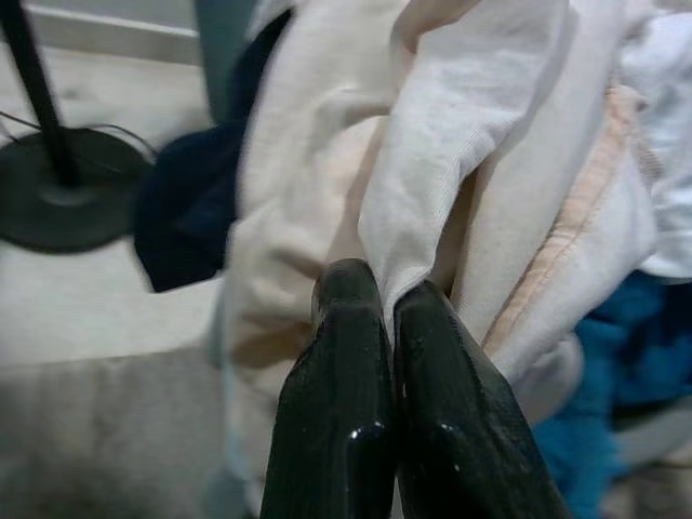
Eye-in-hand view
Is point (130, 449) more distant from the camera than 30 centimeters? (Y/N)
Answer:
Y
Distance between point (130, 449) and point (116, 235) please
Reply in plain English.
Answer:
I get 39.5 centimeters.
Let me know the depth of point (17, 185). Reply in plain English.
Answer:
Point (17, 185) sits about 82.2 centimeters away.
Quick one: point (116, 235) or point (325, 54), which is farther out from the camera? Reply in plain English.
Answer:
Point (116, 235) is more distant.
depth check: point (408, 424) vs point (149, 393), which is farther
Reply in plain English.
Answer:
That would be point (149, 393).
How far is point (508, 324) from me, looking through this camera? Reply in plain English.
Answer:
I'd estimate 10.2 centimeters.
